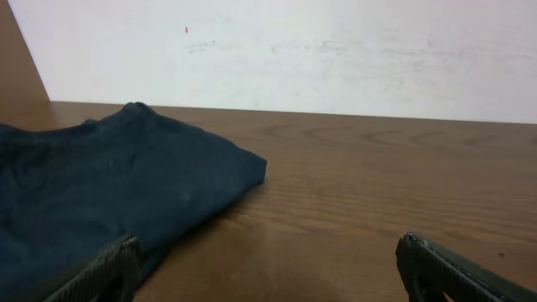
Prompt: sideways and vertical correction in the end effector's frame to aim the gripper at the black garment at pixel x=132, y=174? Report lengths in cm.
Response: left 14.0; down 7.0

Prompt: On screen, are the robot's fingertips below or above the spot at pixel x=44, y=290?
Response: above

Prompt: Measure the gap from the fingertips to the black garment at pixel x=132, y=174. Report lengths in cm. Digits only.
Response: 22.8

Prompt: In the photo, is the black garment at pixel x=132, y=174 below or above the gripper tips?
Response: above

